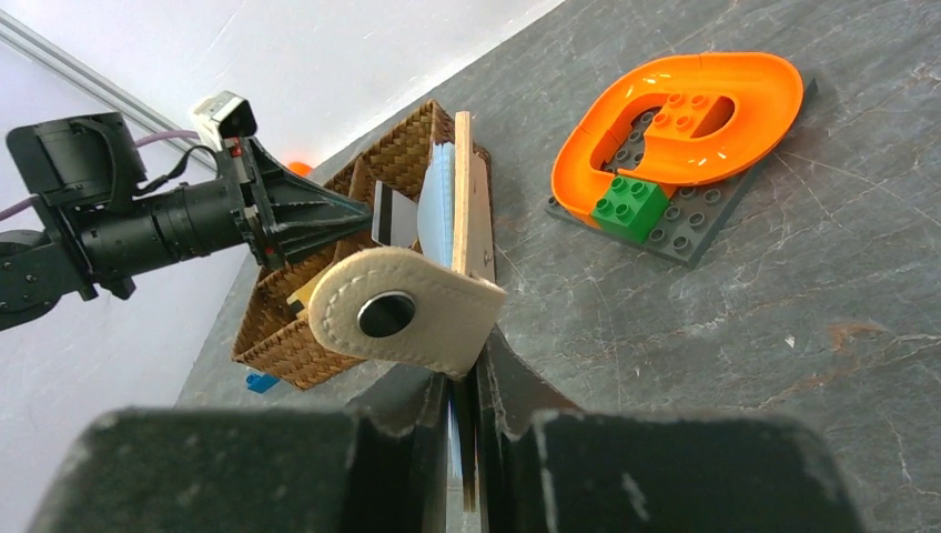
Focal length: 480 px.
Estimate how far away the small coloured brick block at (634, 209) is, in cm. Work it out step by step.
Actual size ≈ 3.5 cm
Endpoints: (607, 191), (655, 223)
Apparent size = sqrt((655 - 607)^2 + (223 - 191)^2) = 58 px
Depth = focal length * actual size / apparent size = 480 * 3.5 / 58 = 29.0 cm
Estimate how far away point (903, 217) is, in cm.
21.0
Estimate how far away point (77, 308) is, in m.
0.734
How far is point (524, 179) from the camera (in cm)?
41.4
